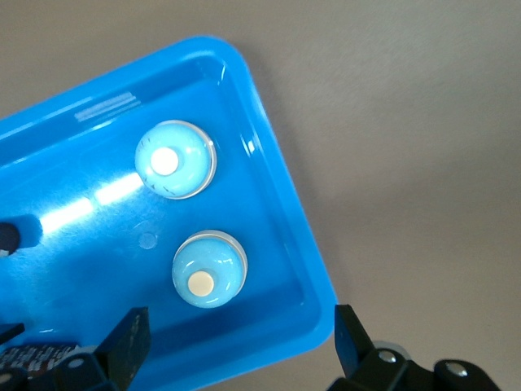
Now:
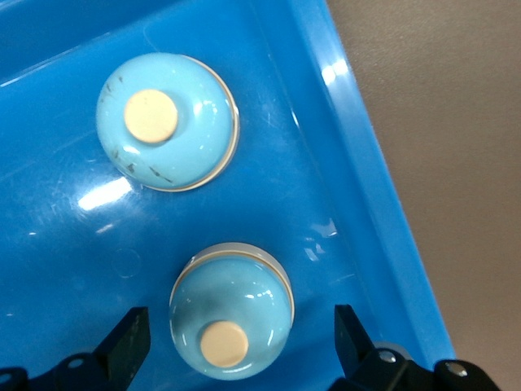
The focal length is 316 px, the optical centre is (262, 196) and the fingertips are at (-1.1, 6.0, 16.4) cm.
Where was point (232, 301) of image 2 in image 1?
[208, 261]
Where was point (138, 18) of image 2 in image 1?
[161, 97]
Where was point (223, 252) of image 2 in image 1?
[204, 235]
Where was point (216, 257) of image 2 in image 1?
[201, 237]
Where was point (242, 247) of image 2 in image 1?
[216, 232]
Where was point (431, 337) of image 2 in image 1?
[323, 292]
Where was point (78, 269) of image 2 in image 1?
[119, 243]
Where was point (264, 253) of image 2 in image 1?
[229, 236]
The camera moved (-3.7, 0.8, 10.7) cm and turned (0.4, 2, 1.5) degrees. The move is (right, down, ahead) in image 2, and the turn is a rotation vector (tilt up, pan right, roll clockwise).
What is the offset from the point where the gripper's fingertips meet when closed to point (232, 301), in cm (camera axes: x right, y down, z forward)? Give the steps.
In image 1: (208, 261)
Lens distortion: small
Corrected for the turn = (208, 261) rotated by (-0.4, -2, -1.5) degrees = (198, 265)
Disparity in y = 265 - 301 = -36 px
Pixels from centre = 265 - 196 = 69 px
Depth = (focal length × move down - pixels from centre × move ahead) / disparity = (316 × 0.8 - 69 × 10.7) / (-36) = (252.8 - 738.3) / (-36) = -485.5 / (-36) = 13.5 cm
Right of the camera = (x - centre x) × depth / focal length = (232 - 262) × 13.5 / 316 = -1.3 cm
Down from the camera = (y - centre y) × depth / focal length = (301 - 196) × 13.5 / 316 = 4.5 cm
Offset = (right, down, depth) - fingertips = (-1.3, 4.5, 13.5) - (-1.1, 6.0, 16.4) = (-0.2, -1.5, -2.9) cm
If I closed now, would that point be between the fingertips? no
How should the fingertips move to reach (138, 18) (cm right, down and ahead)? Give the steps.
In image 1: (161, 97)
Lens distortion: small
Corrected for the turn = (161, 97) rotated by (-0.4, -2, -1.5) degrees = (146, 101)
Disparity in y = 101 - 18 = 83 px
Pixels from centre = 101 - 196 = -95 px
Depth = (focal length × move down - pixels from centre × move ahead) / disparity = (316 × 0.8 - (-95) × 10.7) / 83 = (252.8 - (-1016.5)) / 83 = 1269.3 / 83 = 15.3 cm
Right of the camera = (x - centre x) × depth / focal length = (138 - 262) × 15.3 / 316 = -6.0 cm
Down from the camera = (y - centre y) × depth / focal length = (18 - 196) × 15.3 / 316 = -8.6 cm
Offset = (right, down, depth) - fingertips = (-6.0, -8.6, 15.3) - (-1.1, 6.0, 16.4) = (-4.9, -14.6, -1.1) cm
If I closed now, would that point be between the fingertips? no
